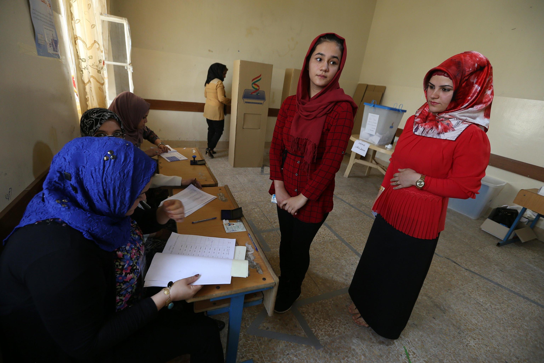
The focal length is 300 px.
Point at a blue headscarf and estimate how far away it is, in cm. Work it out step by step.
Location: (93, 189)
Opposite edges: (4, 241), (147, 155)
Span in pixels = √((147 − 4)² + (241 − 155)²) = 167 px
True span ≈ 55.6 cm
Distance = focal length × true span / span in pixels = 300 × 55.6 / 167 = 99.9 cm
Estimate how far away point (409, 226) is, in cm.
157.6
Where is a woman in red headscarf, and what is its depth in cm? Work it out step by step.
Location: (423, 191)
Opposite edges: (371, 326), (477, 54)
Span in pixels = √((477 − 371)² + (326 − 54)²) = 292 px
True span ≈ 149.7 cm
Distance = focal length × true span / span in pixels = 300 × 149.7 / 292 = 153.8 cm
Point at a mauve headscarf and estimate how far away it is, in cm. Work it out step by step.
Location: (315, 108)
Opposite edges: (306, 165), (336, 35)
Span in pixels = √((336 − 306)² + (165 − 35)²) = 133 px
True span ≈ 67.3 cm
Distance = focal length × true span / span in pixels = 300 × 67.3 / 133 = 151.8 cm
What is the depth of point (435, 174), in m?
1.463
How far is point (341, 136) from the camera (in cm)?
144.2
